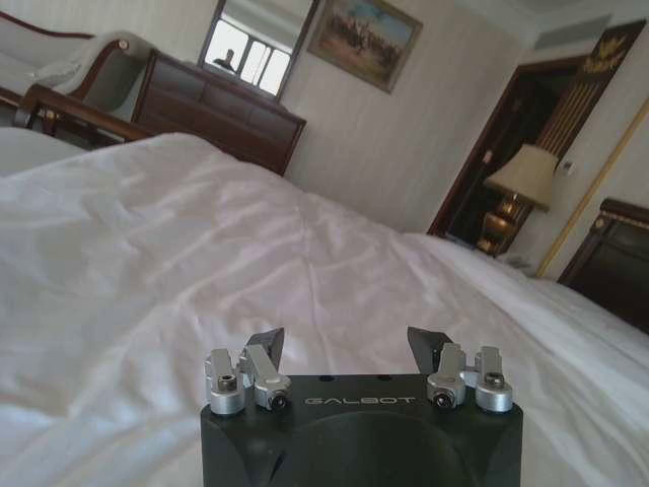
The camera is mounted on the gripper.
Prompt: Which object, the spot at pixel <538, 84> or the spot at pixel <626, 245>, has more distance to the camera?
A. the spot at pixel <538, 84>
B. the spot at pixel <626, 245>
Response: A

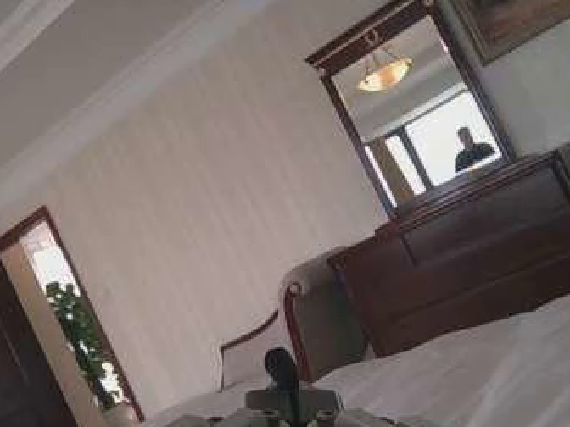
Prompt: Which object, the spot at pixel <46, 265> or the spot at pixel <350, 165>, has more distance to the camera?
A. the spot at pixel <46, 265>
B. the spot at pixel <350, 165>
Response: A

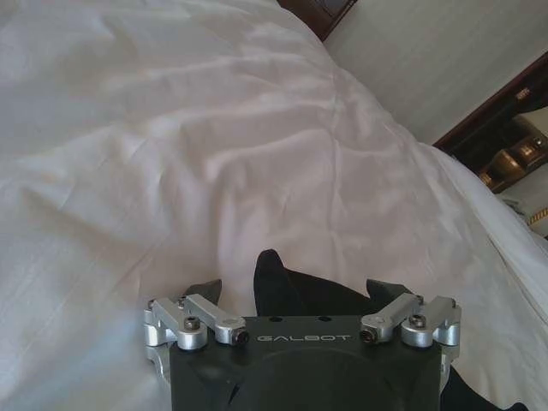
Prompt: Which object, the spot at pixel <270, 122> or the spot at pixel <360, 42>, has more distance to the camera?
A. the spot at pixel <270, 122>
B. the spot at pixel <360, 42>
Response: B

